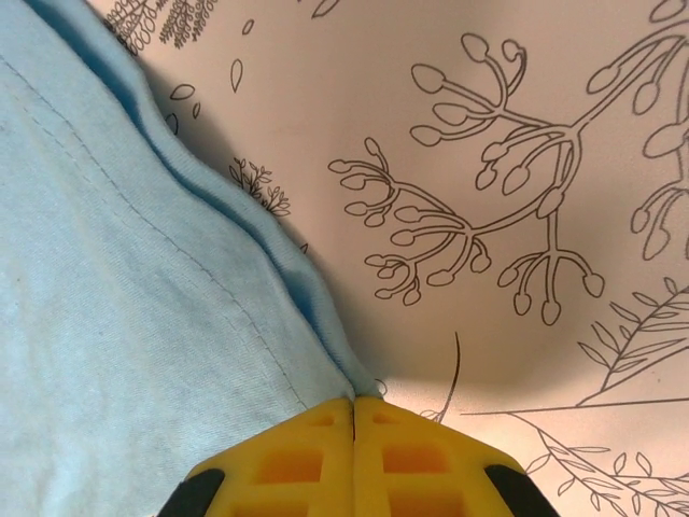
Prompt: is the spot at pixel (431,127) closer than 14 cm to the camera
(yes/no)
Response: Yes

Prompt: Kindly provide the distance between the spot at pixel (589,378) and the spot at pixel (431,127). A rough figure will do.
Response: 6 cm

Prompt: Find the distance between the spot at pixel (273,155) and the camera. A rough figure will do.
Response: 9 cm

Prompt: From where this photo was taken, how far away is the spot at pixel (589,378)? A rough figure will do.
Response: 8 cm

